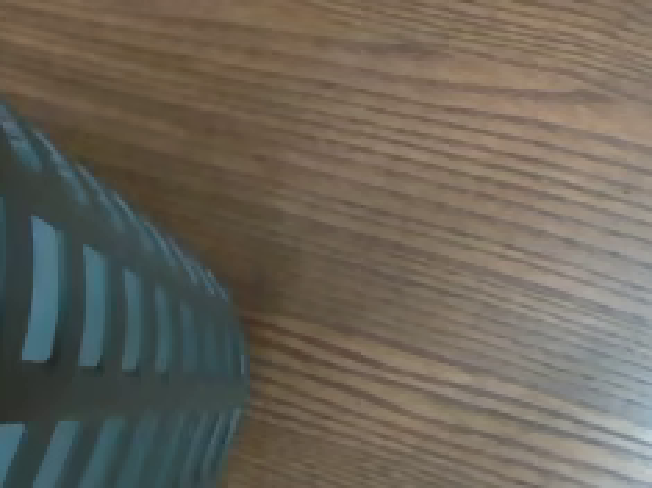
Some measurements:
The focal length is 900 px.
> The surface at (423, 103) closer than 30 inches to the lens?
Yes
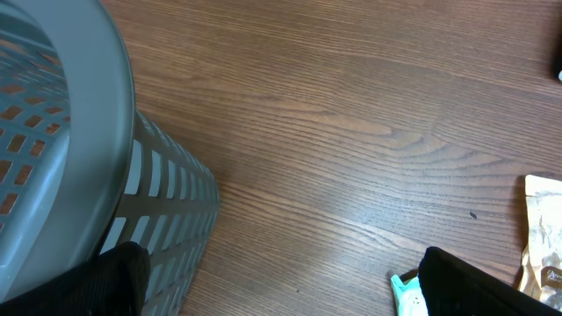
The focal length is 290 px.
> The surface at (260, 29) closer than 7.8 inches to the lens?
No
